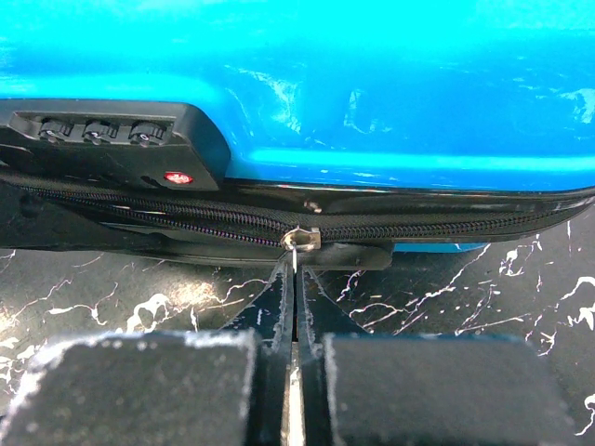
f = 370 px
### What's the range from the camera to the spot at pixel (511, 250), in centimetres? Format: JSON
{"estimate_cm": 24.8}

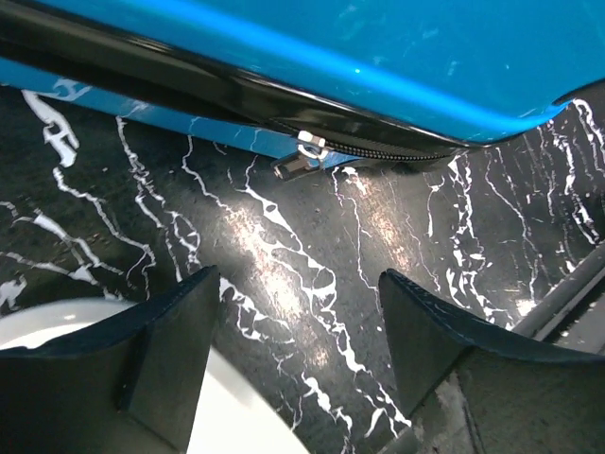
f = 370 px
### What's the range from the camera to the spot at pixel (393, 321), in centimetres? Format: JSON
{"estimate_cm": 12.8}

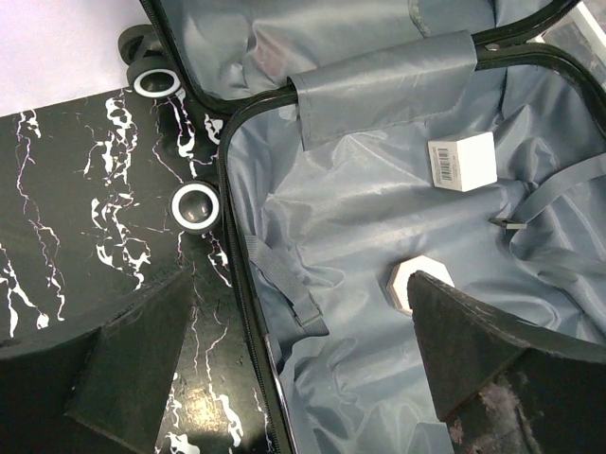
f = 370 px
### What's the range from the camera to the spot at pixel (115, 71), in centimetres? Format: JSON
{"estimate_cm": 43.4}

